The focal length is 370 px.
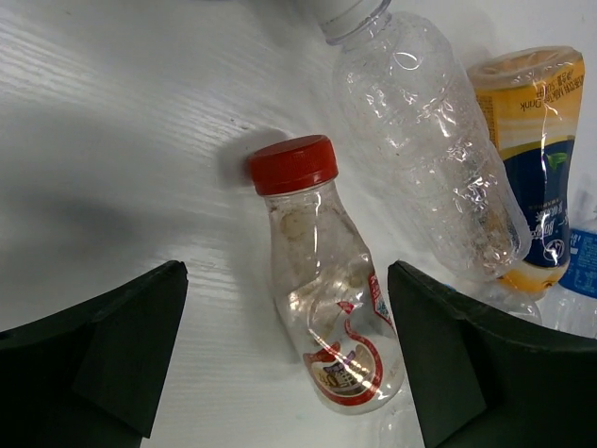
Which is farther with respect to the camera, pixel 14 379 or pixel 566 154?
pixel 566 154

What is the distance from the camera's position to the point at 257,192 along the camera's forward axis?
174mm

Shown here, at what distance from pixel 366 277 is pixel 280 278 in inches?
1.84

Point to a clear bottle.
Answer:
(431, 139)

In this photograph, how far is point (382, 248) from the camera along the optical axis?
25.2cm

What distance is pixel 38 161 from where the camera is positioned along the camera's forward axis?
13.6 centimetres

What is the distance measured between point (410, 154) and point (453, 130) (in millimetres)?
23

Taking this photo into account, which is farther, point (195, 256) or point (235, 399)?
point (235, 399)

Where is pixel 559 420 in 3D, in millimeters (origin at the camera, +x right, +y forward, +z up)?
(41, 56, -30)

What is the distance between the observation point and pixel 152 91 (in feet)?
0.499

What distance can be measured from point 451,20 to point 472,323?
0.744 feet

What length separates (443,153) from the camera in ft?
0.591

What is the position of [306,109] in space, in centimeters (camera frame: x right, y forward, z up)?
(0.4, 19.4, 6.0)

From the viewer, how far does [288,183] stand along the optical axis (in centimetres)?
16.2

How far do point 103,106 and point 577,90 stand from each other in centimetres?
26.2

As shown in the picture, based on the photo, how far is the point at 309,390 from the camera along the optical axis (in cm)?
24.5

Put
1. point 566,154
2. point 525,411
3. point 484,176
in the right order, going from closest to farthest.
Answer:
point 525,411
point 484,176
point 566,154

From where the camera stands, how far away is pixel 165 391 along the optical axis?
7.34 inches
